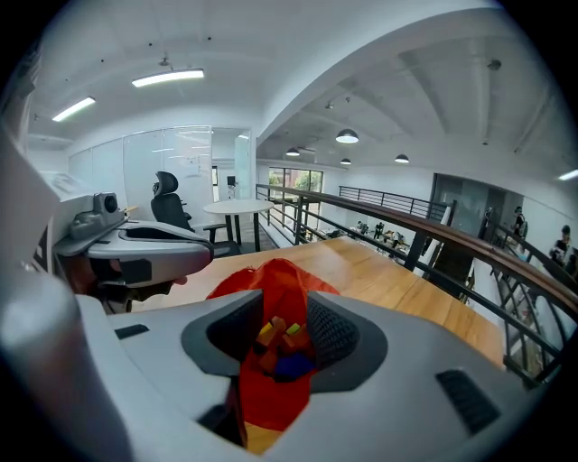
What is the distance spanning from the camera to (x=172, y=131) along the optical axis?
7.134 feet

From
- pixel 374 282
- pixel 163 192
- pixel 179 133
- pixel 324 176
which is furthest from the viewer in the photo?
pixel 324 176

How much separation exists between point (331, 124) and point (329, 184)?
3.55 m

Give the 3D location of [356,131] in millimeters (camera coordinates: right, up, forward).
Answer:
(2769, 3771, 4389)

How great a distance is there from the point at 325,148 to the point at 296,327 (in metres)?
6.99

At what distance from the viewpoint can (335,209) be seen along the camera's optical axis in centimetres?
783.6

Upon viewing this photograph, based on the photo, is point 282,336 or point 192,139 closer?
point 282,336

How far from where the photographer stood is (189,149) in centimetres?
249.6

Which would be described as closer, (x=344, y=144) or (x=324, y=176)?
(x=344, y=144)

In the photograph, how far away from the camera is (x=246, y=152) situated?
3.18m

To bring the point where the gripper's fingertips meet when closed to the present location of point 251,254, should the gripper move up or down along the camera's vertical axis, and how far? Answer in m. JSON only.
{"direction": "down", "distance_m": 0.085}

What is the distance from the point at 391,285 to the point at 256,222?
1924 millimetres

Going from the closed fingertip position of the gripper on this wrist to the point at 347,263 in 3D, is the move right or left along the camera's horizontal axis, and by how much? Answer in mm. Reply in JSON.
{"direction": "right", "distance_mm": 300}

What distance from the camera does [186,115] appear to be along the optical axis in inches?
85.40

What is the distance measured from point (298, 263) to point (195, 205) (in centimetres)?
332.8

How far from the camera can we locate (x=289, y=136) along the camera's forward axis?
547.6cm

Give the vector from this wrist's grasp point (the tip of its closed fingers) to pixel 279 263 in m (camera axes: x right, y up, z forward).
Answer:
(-0.003, -0.003, 0.096)

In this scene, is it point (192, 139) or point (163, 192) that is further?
point (192, 139)

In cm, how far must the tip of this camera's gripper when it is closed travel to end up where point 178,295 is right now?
49.2

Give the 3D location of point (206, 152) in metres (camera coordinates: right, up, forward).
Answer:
(-1.839, 1.720, 2.688)

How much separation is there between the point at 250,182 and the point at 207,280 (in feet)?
10.65

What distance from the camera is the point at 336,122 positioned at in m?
3.98

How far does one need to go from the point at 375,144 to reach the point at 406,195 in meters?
2.63

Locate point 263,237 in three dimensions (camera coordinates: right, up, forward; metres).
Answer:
(-0.492, -0.234, 2.950)

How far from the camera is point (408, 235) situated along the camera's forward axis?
4.71 m

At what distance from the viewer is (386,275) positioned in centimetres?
50.8

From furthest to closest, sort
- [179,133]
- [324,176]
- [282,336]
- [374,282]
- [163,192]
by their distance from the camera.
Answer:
[324,176] → [179,133] → [163,192] → [374,282] → [282,336]
